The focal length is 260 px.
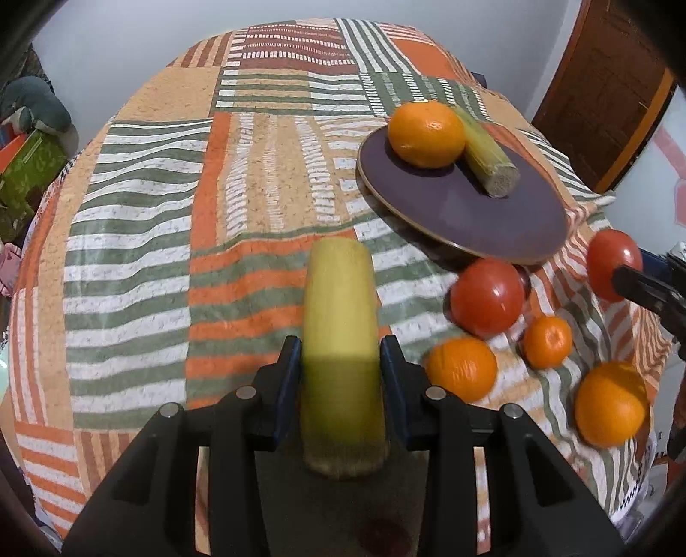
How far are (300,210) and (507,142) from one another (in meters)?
0.284

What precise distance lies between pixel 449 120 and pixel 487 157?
0.044 m

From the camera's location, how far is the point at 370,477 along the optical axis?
9.3cm

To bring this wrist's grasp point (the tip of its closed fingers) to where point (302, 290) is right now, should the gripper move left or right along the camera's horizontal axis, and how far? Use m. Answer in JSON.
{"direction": "left", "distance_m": 0.024}

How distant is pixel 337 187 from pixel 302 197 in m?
0.028

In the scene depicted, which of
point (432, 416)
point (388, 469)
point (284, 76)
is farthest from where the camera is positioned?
point (284, 76)

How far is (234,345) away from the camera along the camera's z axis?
130mm

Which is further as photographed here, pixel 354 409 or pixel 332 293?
pixel 332 293

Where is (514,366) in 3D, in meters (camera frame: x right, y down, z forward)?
(0.103, 0.054, 0.128)

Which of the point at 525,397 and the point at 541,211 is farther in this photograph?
the point at 541,211

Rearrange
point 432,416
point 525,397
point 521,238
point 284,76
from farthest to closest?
point 284,76, point 521,238, point 525,397, point 432,416

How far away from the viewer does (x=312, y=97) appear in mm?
282

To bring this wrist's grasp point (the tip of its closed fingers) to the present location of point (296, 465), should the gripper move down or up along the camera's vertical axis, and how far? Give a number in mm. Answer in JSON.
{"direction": "down", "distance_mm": 51}

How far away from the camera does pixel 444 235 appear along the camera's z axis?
0.504ft

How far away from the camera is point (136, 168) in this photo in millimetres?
165

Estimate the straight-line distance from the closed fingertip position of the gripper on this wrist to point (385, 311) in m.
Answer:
0.031

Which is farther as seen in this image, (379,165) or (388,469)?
(379,165)

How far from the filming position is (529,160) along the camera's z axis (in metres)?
0.246

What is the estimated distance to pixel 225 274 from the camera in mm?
152

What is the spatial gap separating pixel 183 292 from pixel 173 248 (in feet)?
0.122

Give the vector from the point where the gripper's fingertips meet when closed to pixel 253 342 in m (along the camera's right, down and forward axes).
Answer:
(-0.049, 0.000, 0.002)

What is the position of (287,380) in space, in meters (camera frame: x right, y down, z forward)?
(-0.020, 0.037, 0.087)

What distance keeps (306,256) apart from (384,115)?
0.248 m

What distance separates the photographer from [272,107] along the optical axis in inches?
10.26

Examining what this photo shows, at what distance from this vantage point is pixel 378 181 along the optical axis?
0.596ft

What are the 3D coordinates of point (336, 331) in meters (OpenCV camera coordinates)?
(-0.003, 0.023, 0.109)

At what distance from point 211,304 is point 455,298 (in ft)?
0.463
